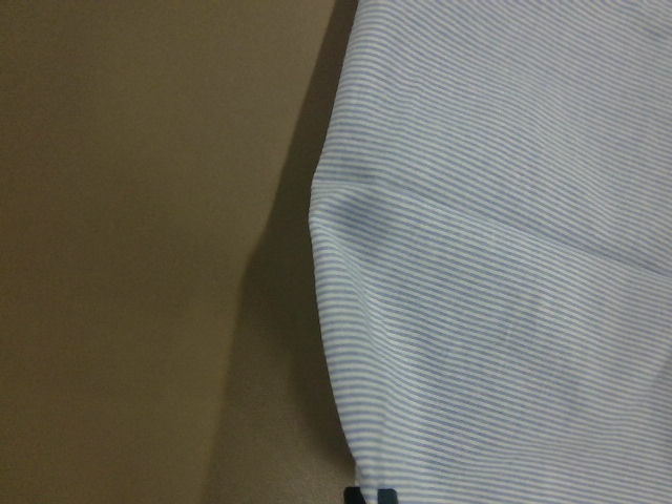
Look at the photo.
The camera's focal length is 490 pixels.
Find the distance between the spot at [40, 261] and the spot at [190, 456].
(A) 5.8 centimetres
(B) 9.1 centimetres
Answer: B
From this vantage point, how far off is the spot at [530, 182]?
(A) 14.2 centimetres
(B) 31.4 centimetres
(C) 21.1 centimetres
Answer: C
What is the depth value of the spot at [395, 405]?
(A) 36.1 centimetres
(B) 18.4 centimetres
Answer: B
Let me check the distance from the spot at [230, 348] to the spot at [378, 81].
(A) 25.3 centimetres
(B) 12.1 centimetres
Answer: B
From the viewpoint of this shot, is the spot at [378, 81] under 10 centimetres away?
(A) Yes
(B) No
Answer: B
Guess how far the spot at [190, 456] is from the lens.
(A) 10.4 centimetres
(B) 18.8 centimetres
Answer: B
